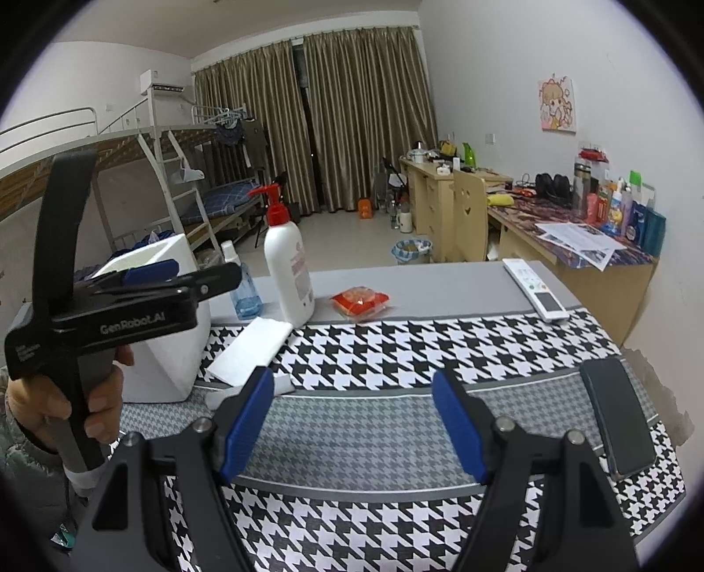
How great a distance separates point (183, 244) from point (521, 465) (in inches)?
16.51

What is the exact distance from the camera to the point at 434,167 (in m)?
1.95

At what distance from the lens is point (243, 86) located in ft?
8.73

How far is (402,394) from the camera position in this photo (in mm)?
269

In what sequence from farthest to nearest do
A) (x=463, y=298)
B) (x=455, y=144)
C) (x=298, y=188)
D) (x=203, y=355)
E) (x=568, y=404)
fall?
1. (x=298, y=188)
2. (x=455, y=144)
3. (x=463, y=298)
4. (x=203, y=355)
5. (x=568, y=404)

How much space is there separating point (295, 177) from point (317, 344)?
3.66 meters

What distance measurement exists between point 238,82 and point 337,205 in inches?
96.61

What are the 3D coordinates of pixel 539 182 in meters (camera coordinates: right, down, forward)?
(0.846, -0.532, 0.920)

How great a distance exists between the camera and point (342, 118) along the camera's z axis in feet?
9.76

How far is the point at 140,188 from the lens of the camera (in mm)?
2120

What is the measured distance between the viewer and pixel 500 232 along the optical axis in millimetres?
909

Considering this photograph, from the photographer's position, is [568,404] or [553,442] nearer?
[553,442]

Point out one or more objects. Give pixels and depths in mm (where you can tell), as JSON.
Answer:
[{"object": "tissue", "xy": [250, 347], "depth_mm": 336}, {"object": "dark phone", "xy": [617, 418]}, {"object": "remote", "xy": [535, 290], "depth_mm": 359}, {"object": "box", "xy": [175, 343], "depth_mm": 277}]

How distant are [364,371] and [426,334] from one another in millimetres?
99

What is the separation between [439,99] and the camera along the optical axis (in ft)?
8.28

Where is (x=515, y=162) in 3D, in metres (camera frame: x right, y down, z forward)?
(1.083, -0.915, 1.380)

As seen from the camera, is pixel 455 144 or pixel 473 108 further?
pixel 455 144

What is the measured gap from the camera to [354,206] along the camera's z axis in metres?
3.62
